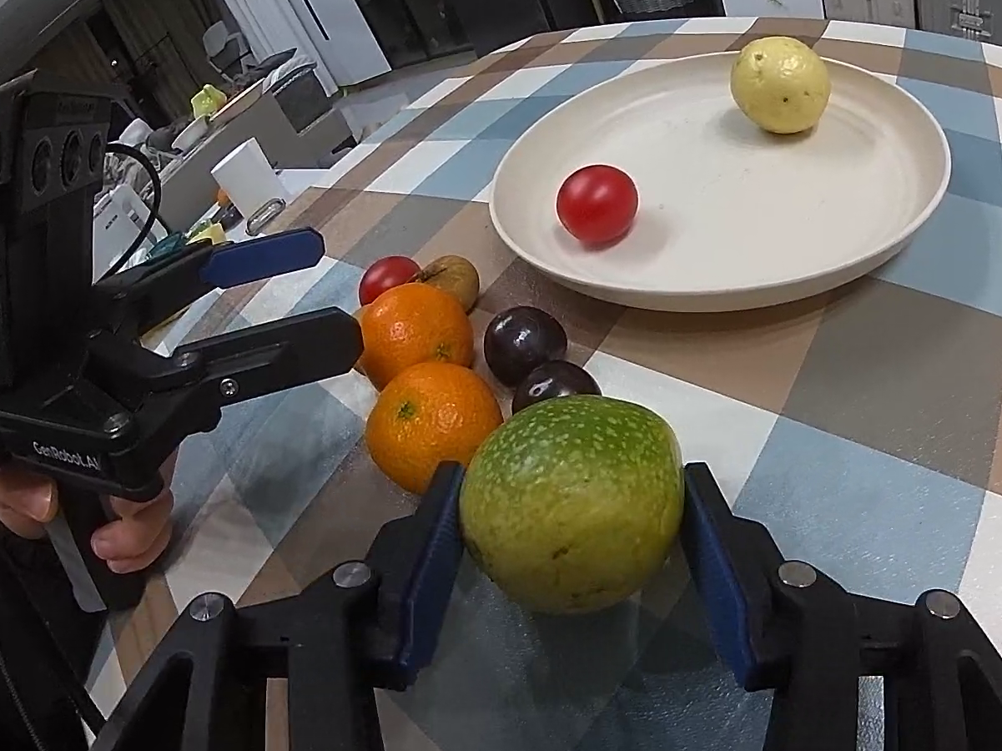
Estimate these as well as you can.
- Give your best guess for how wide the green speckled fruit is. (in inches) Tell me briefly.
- That'd be about 1.9 inches.
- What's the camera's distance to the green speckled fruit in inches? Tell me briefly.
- Approximately 3.7 inches.
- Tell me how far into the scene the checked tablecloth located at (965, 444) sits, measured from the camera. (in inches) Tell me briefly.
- Its depth is about 4.5 inches.
